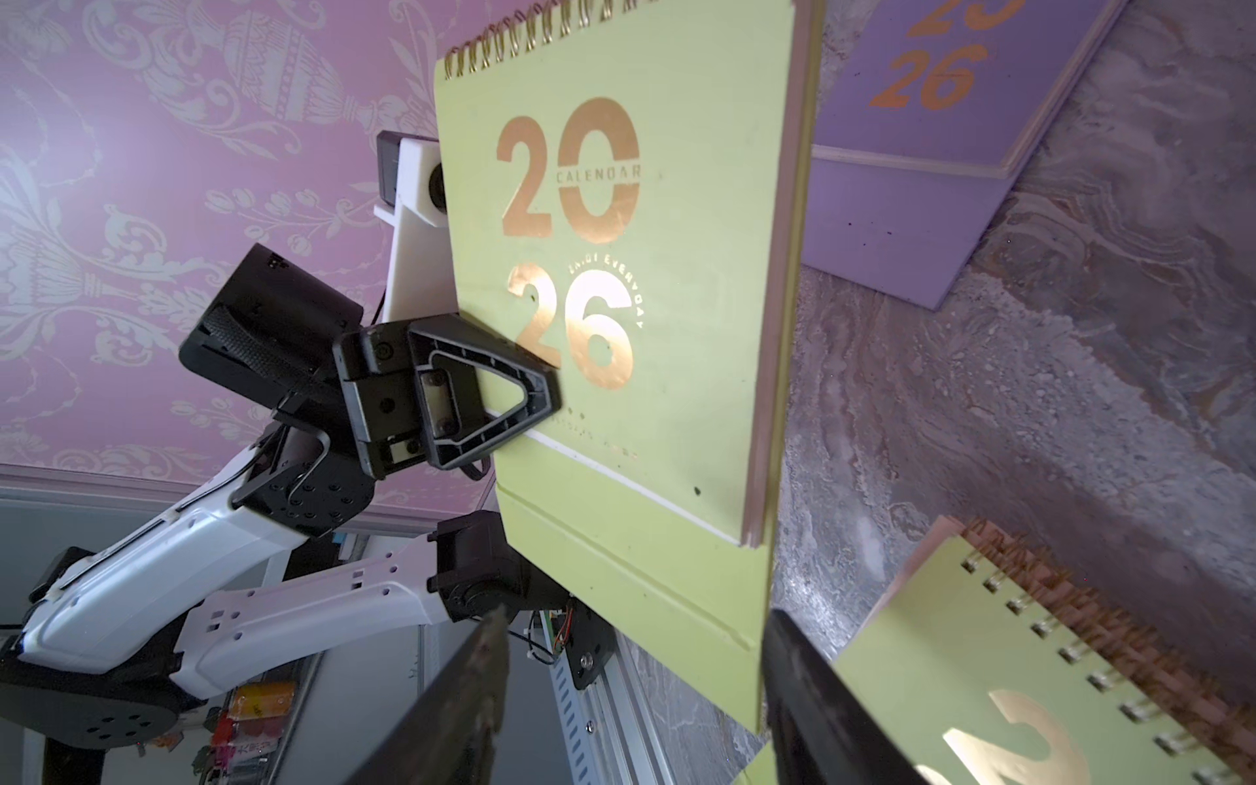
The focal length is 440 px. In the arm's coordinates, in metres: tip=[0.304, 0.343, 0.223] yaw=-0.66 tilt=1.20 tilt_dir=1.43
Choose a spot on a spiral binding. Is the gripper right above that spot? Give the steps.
Spiral binding: pixel (1001, 551)
Where the gripper would land: (918, 636)
Error right in the picture: about 0.029 m
Error up in the picture: about 0.030 m
Picture right, in the arm's axes = (cos(yaw), sin(yaw)) = (cos(-0.66), sin(-0.66)) = (0.790, -0.613)
Picture up, in the arm's axes = (-sin(yaw), cos(yaw)) = (0.613, 0.790)
Move = error right * picture right + error up * picture up = 0.029 * (0.790, -0.613) + 0.030 * (0.613, 0.790) = (0.041, 0.006) m
Target = tip + move = (0.304, 0.343) + (0.041, 0.006) = (0.345, 0.349) m
Length of the move = sqrt(0.041^2 + 0.006^2) = 0.041 m
Lined up (within 0.02 m)? 0.041 >= 0.02, so no
